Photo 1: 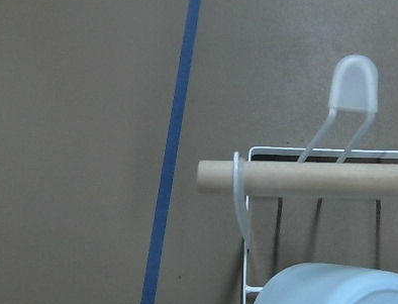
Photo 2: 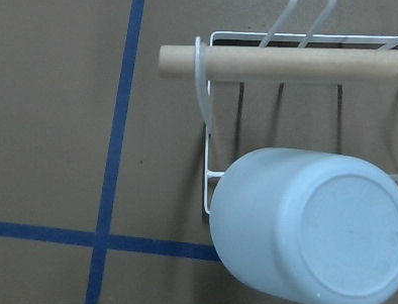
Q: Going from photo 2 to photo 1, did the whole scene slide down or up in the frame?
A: Down.
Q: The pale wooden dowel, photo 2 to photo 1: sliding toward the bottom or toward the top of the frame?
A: Toward the bottom.
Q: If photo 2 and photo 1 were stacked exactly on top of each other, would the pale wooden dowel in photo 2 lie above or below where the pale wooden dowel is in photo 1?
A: Above.
